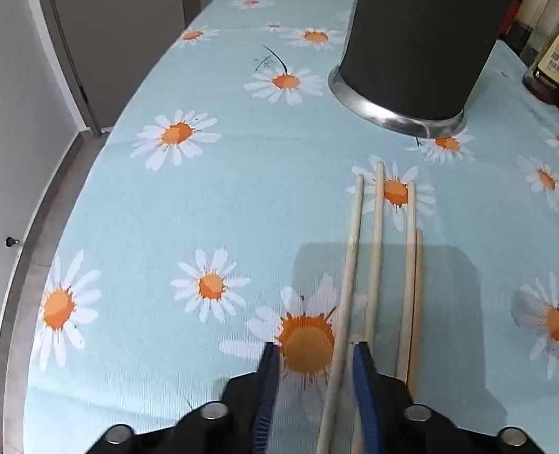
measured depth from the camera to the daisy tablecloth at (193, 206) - 17.5 cm
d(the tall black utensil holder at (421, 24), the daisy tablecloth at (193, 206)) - 17.3 cm
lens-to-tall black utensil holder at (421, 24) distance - 15.3 cm
